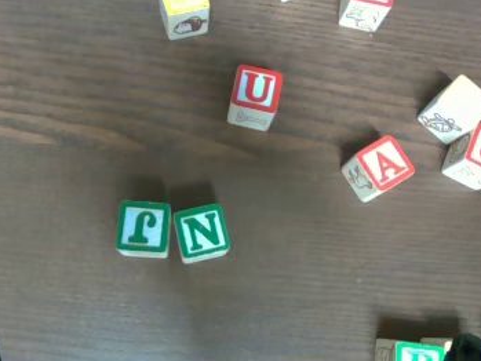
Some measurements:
**With left and right reversed by mistake, which of the green-lettered cube seen at column 142, row 223 or the red-lettered cube seen at column 378, row 167 would be picked as 'the one on the left'? Answer in JSON.**
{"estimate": "the red-lettered cube"}

**To approach the red-lettered cube seen at column 378, row 167 from the side facing the green-lettered cube seen at column 142, row 223, do I come in from the right or left, in the camera view? Answer in JSON.**
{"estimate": "left"}

